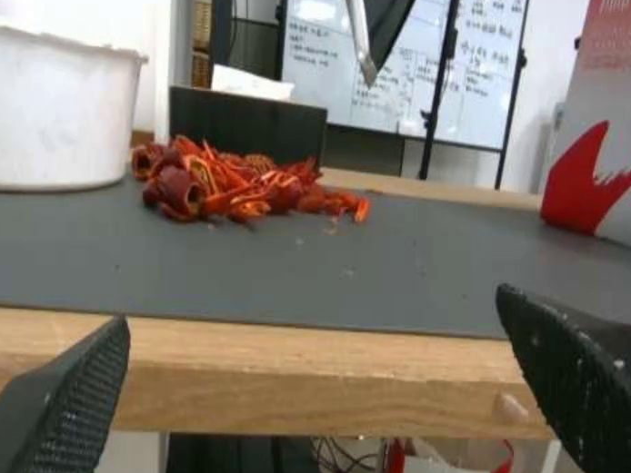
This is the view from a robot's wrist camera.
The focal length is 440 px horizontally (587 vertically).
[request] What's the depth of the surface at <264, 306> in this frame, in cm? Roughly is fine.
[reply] The depth is 21 cm.
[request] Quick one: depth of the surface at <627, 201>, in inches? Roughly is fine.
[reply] 20 in, roughly.
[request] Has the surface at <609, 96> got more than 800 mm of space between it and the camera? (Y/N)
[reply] N
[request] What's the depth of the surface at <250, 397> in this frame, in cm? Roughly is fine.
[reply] Maybe 16 cm.
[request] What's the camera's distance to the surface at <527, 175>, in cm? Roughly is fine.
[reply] Roughly 307 cm from the viewpoint.
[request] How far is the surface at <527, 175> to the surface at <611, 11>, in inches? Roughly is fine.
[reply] My estimate is 108 in.
